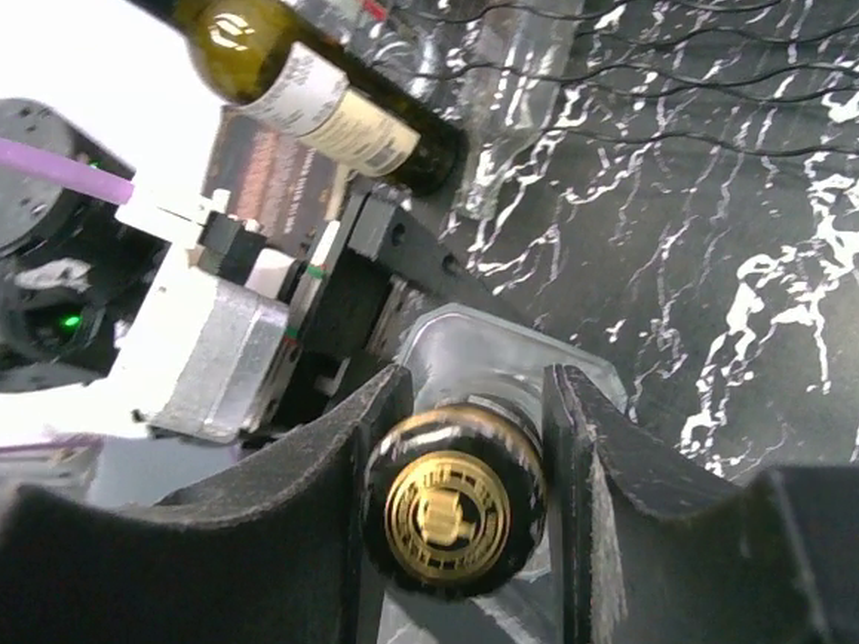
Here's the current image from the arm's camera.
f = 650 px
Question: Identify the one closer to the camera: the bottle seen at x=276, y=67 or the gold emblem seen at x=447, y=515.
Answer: The gold emblem.

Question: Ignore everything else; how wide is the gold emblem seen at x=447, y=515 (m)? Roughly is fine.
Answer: About 0.02 metres.

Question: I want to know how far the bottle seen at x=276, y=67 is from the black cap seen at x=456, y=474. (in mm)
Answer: About 370 millimetres.

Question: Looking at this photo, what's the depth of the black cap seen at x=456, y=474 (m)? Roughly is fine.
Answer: About 0.10 metres.

